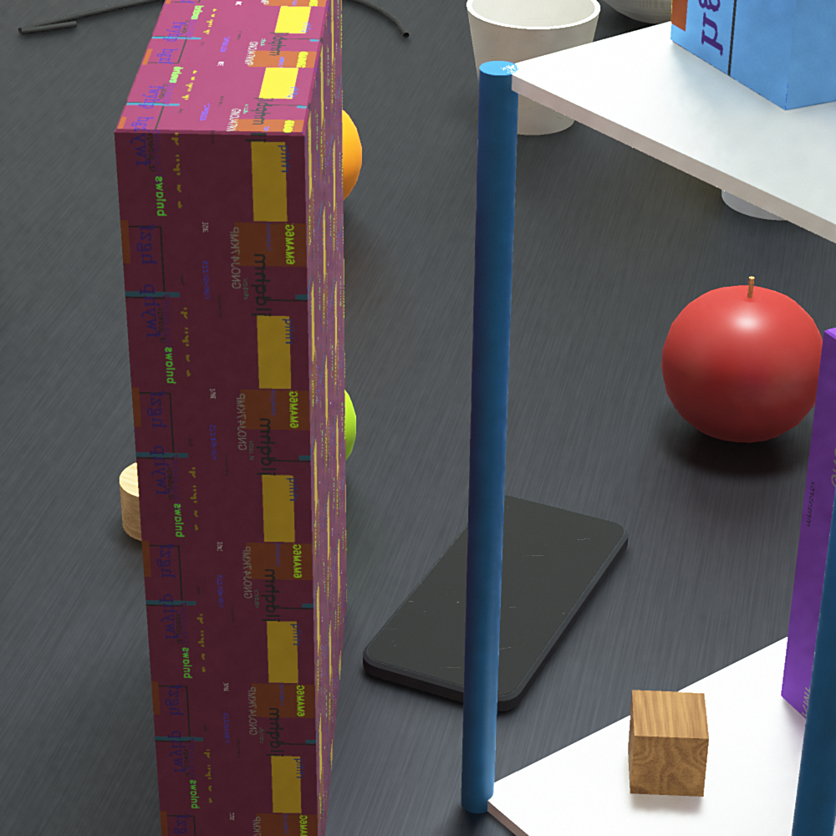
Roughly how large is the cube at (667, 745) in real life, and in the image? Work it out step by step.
Physical size ≈ 3.9 cm
Edges: (666, 794), (670, 691)
Apparent size = √((670 - 666)² + (794 - 691)²) = 103 px
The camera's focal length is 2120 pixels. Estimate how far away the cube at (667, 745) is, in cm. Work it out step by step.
Distance from the camera = focal length · physical size / apparent size = 2120 · 3.9 / 103 = 80.3 cm
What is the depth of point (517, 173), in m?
1.315
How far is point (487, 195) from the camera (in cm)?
67.1
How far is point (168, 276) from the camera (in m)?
0.632
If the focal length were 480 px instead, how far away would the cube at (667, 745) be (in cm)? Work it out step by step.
Distance from the camera = focal length · physical size / apparent size = 480 · 3.9 / 103 = 18.2 cm
